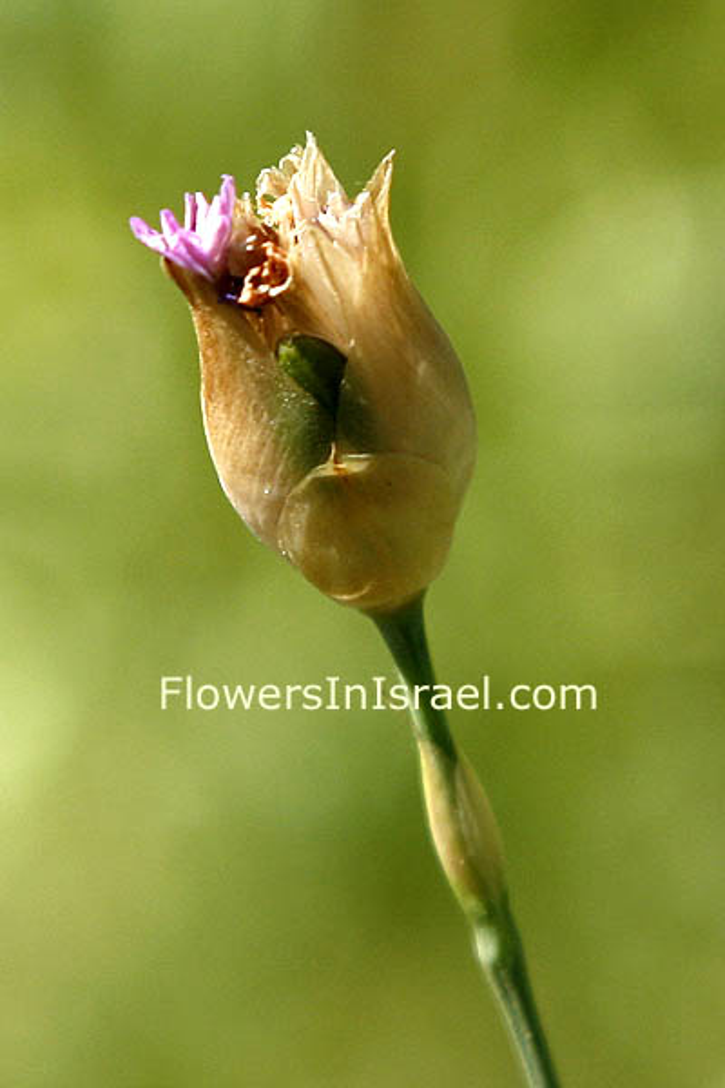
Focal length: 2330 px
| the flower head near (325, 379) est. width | 0.8cm |
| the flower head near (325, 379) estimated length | 1.4cm |
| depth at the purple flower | 7.7cm |
